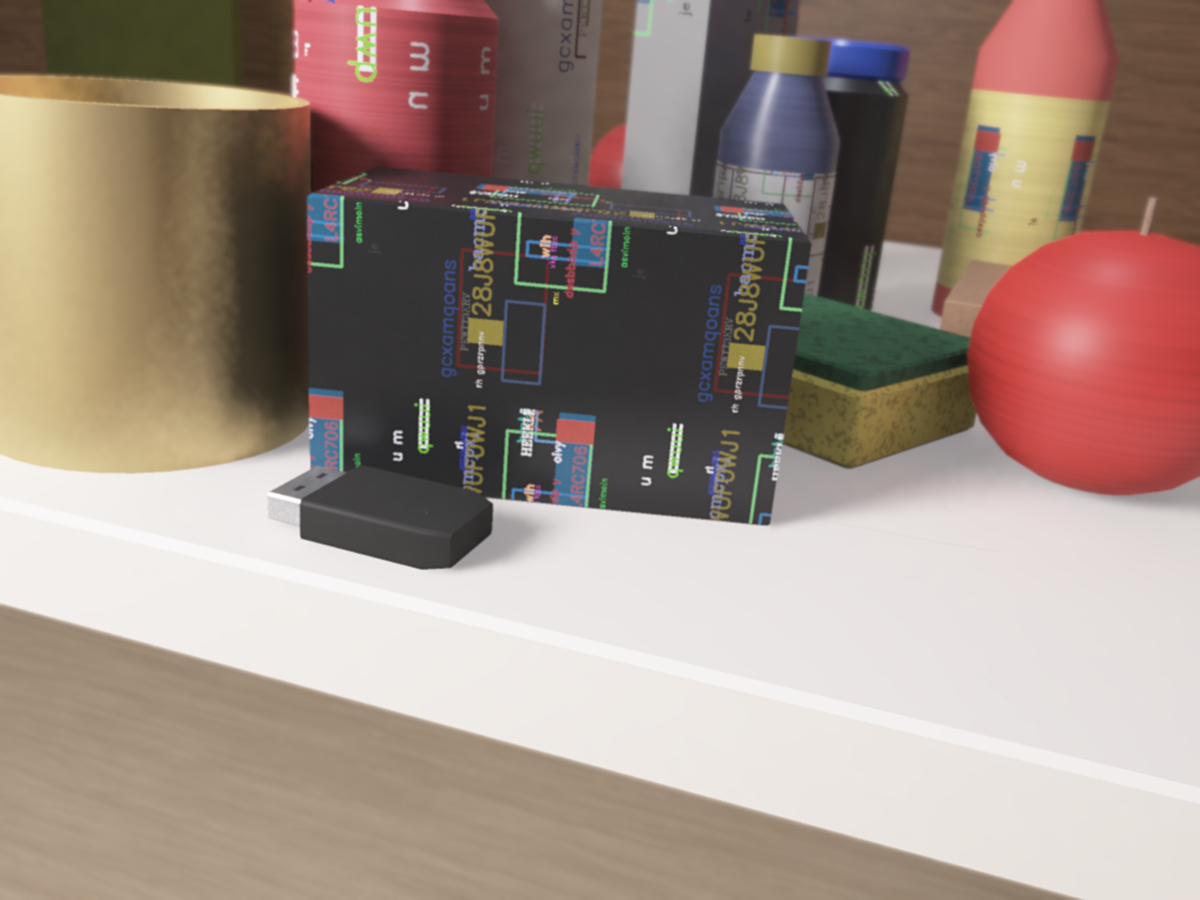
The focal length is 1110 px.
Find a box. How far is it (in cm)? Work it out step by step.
Position in the image: (555, 340)
Endpoints: (308, 318), (793, 366)
Apparent size = √((793 − 308)² + (366 − 318)²) = 487 px
True size ≈ 12.0 cm
Depth = focal length × true size / apparent size = 1110 × 12.0 / 487 = 27.4 cm
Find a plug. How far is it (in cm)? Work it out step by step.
Position in the image: (384, 515)
Endpoints: (271, 490), (485, 538)
Apparent size = √((485 − 271)² + (538 − 490)²) = 219 px
True size ≈ 5.2 cm
Depth = focal length × true size / apparent size = 1110 × 5.2 / 219 = 26.4 cm
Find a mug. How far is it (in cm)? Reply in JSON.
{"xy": [151, 273], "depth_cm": 27.1}
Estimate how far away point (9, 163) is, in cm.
25.9
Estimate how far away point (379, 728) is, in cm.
171.6
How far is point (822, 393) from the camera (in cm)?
33.2
